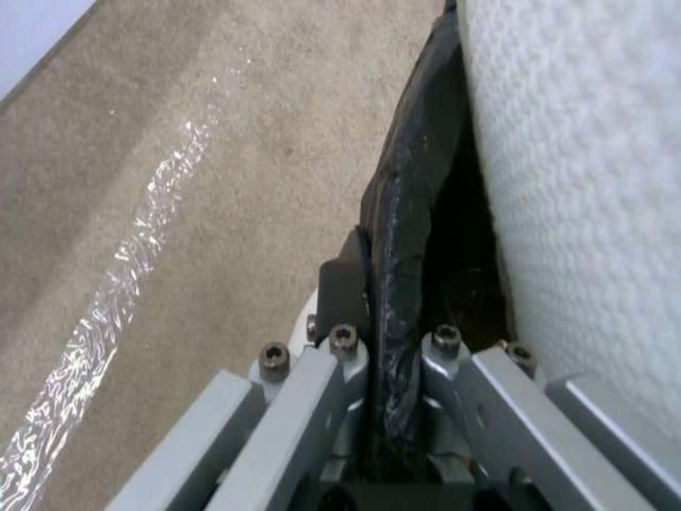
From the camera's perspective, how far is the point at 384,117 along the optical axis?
2.435ft

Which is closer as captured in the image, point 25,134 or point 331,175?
point 25,134

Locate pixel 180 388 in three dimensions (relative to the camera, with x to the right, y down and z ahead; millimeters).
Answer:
(-202, 128, 436)

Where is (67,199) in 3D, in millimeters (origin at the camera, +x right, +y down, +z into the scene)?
(-357, -53, 451)

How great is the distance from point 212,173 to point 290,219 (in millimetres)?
133

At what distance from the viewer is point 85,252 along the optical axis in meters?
0.44

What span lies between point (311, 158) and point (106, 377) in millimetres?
396

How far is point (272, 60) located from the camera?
2.182 feet

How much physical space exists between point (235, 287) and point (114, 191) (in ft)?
0.62

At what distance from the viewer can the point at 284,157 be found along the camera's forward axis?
608mm

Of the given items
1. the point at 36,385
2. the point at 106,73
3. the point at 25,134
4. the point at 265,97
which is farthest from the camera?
the point at 265,97

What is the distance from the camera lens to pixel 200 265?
49.4 cm

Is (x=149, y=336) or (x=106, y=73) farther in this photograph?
(x=106, y=73)

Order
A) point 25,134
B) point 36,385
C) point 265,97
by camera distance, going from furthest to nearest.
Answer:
point 265,97, point 25,134, point 36,385

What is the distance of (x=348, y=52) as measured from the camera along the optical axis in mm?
760

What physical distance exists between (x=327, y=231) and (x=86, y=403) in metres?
0.37

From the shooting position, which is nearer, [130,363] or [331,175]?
[130,363]

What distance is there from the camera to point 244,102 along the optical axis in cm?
61.0

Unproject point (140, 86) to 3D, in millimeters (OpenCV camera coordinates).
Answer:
(-313, -196, 542)

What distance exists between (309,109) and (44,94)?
1.313ft

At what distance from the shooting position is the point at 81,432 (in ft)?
1.26

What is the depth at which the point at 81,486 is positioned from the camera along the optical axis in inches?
14.59

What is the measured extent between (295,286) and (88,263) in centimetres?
27.2
